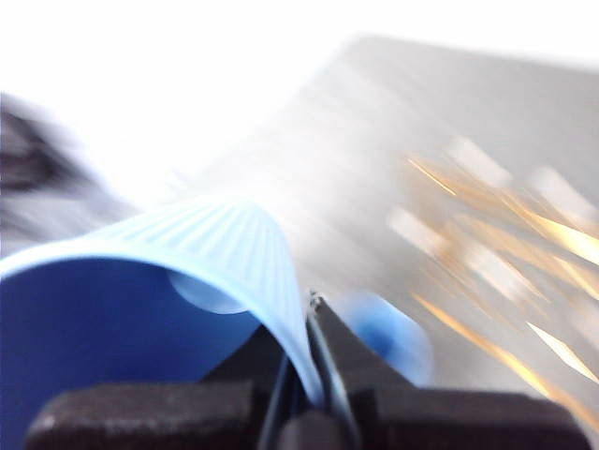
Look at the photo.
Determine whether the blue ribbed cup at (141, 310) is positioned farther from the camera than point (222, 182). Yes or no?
No.
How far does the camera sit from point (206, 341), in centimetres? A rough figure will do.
18
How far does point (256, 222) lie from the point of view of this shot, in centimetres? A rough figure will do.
17
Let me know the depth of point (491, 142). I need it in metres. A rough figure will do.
0.62
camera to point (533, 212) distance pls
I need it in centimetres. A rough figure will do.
53
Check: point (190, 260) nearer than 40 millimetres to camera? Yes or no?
No.
